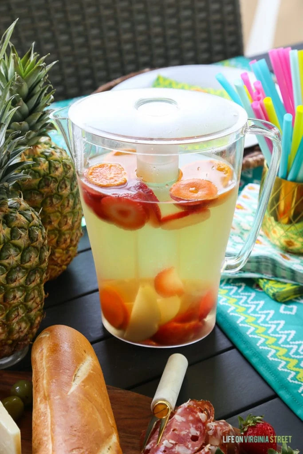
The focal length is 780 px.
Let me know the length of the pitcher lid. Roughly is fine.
approx. 159 mm
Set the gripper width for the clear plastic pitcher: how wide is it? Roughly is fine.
approx. 170 mm
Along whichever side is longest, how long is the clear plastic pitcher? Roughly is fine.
approx. 239 mm
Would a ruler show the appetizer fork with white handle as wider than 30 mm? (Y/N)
N
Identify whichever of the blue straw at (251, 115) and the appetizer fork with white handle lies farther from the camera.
the blue straw
